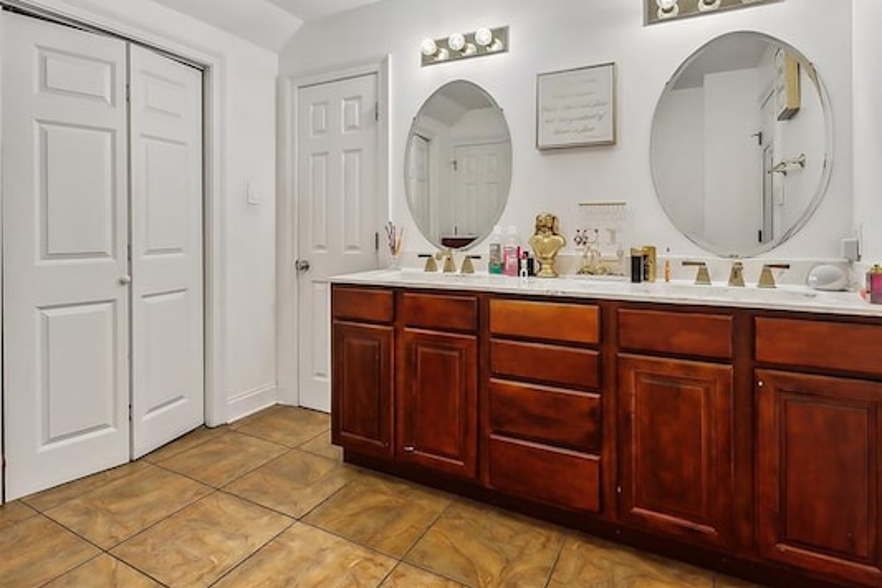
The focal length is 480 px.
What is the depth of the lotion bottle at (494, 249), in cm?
250.4
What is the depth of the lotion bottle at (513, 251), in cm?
243.9
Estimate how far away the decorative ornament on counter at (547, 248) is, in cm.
234.4
